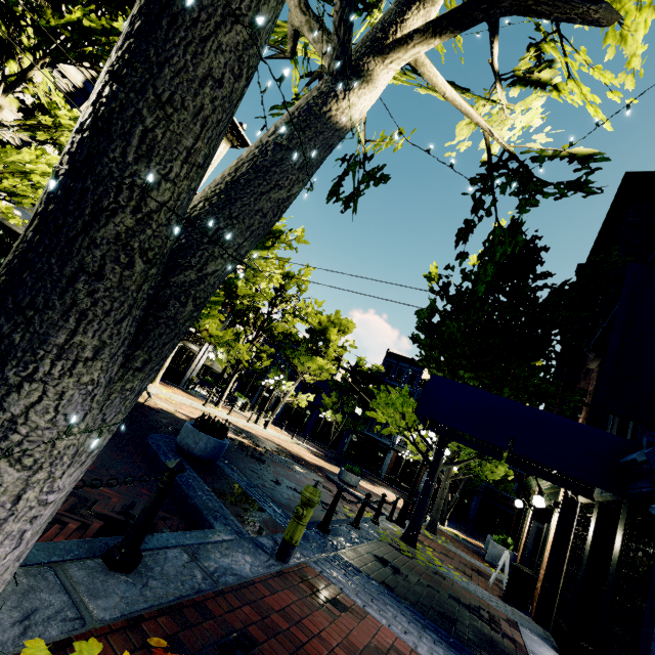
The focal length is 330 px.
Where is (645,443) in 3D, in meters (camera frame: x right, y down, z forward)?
(4.54, 1.66, 4.68)

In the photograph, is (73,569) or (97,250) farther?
(73,569)

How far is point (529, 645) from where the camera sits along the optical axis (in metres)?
5.95

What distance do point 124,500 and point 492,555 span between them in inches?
569

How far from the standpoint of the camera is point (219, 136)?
43.8 inches

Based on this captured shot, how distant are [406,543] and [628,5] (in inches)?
431

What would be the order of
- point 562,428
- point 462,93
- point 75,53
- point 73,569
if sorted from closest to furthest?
point 73,569 < point 462,93 < point 562,428 < point 75,53

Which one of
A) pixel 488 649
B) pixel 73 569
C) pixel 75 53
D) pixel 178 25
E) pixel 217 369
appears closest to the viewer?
pixel 178 25

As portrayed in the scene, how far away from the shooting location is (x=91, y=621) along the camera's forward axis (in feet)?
6.82

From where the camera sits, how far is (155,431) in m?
7.93

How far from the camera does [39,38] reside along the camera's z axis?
7738 millimetres

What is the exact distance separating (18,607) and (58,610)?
213mm

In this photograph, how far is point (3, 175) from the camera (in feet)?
29.7

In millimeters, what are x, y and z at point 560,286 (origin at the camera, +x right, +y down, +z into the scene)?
(6632, -1181, 9328)

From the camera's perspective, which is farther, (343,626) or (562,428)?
(562,428)

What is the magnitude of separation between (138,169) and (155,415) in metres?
10.4

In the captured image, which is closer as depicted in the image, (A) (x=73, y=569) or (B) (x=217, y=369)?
(A) (x=73, y=569)

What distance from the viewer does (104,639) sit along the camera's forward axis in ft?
6.72

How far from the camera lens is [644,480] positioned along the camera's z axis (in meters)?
5.15

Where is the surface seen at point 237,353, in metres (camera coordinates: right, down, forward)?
(-5.51, 1.61, 20.16)

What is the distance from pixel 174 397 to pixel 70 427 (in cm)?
1546

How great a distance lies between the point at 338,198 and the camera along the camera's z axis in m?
5.57

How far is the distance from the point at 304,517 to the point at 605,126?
7.43 metres
